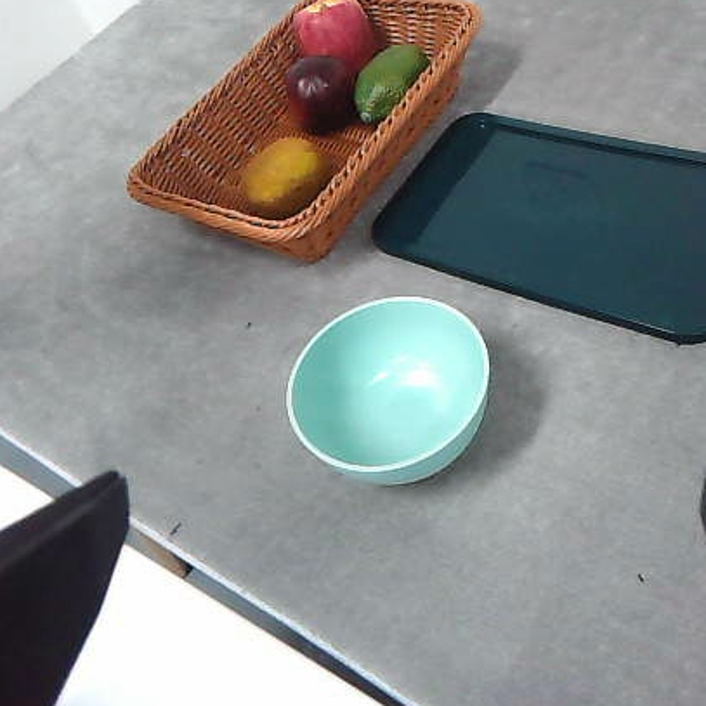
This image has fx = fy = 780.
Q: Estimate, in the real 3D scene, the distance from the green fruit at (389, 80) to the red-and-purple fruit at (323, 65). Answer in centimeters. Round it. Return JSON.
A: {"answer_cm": 6}
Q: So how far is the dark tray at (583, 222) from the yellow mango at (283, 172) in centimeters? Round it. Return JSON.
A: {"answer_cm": 23}
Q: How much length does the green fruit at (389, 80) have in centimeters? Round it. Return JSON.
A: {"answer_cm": 8}
